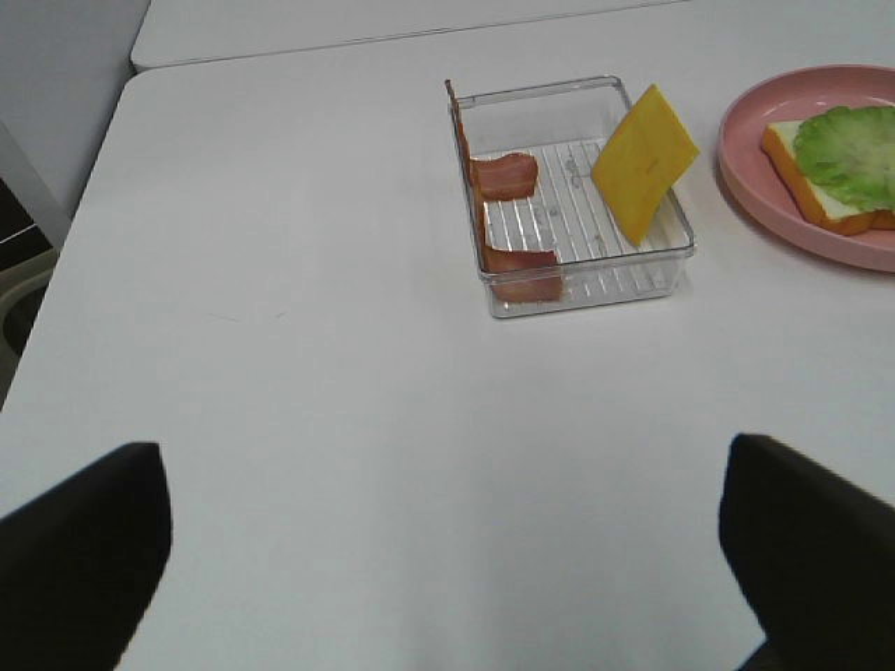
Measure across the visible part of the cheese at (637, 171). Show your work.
Real span ~ 8.0 cm
Opposite edges: (611, 213), (675, 112)
Apparent span = sqrt((675 - 611)**2 + (213 - 112)**2) = 120 px
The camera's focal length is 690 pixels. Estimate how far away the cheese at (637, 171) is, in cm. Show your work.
Distance = focal length * real span / apparent span = 690 * 8.0 / 120 = 46.0 cm
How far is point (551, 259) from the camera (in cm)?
48.0
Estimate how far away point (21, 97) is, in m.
0.54
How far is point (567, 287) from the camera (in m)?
0.44
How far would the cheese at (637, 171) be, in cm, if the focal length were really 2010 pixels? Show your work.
Distance = focal length * real span / apparent span = 2010 * 8.0 / 120 = 134.0 cm
